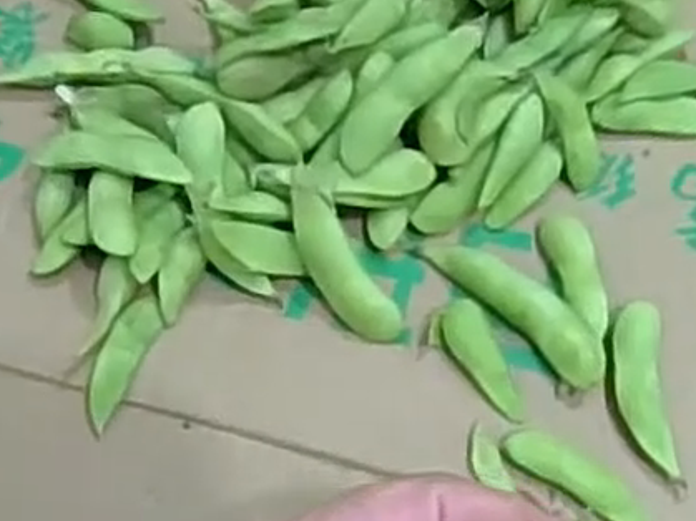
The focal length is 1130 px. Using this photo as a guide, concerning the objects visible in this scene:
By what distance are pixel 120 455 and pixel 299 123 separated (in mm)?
105

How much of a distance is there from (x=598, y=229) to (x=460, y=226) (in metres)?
0.040

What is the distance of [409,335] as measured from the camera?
1.005 feet

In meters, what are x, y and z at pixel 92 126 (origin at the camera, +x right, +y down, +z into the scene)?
(-0.071, -0.037, 0.312)

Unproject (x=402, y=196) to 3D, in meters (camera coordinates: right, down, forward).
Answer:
(0.015, -0.018, 0.317)

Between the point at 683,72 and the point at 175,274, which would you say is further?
the point at 683,72

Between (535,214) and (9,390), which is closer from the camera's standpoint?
(9,390)

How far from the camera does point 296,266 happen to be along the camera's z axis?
309mm

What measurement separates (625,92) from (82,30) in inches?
6.43

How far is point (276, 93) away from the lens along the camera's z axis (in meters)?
0.324

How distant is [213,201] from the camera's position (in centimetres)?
29.7

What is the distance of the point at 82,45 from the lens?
0.342m

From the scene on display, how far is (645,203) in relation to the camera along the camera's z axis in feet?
1.097

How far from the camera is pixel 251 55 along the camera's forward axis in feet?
1.039

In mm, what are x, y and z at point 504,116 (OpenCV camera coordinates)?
(44, -40, 321)

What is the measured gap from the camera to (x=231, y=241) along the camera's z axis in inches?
11.77

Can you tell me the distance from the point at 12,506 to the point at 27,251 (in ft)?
0.238

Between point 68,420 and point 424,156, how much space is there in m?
0.121

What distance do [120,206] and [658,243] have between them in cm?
15.2

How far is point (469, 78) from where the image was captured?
0.319 m

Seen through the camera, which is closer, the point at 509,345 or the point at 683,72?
the point at 509,345
